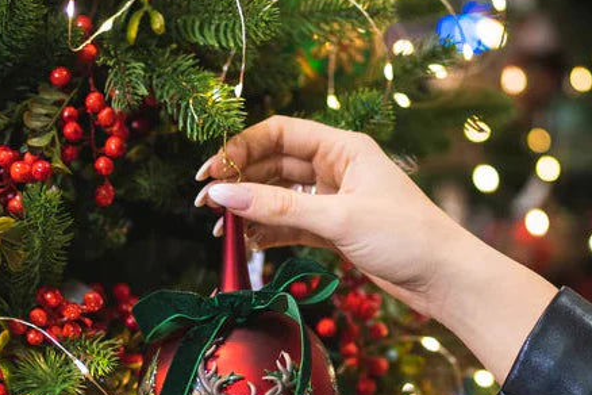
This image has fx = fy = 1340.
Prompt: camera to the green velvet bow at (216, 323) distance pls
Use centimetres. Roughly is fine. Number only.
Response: 69

